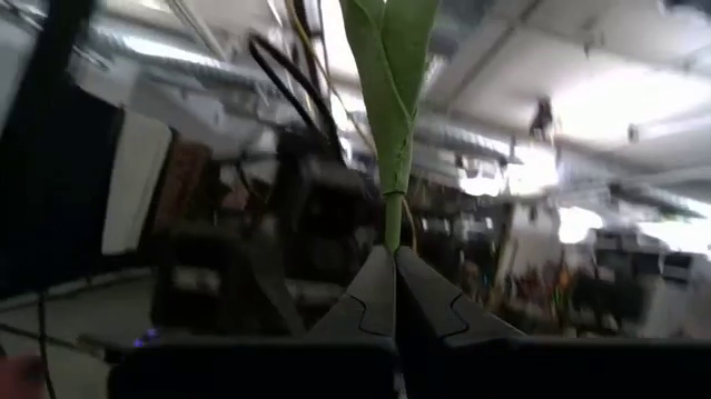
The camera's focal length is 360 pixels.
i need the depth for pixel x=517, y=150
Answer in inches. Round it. Close to 183 inches.
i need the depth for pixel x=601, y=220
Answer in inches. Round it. Close to 179 inches.
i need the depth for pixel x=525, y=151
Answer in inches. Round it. Close to 183 inches.
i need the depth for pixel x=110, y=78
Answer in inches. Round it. Close to 170 inches.
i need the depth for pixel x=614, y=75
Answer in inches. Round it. Close to 121 inches.
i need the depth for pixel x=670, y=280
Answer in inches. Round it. Close to 161 inches.
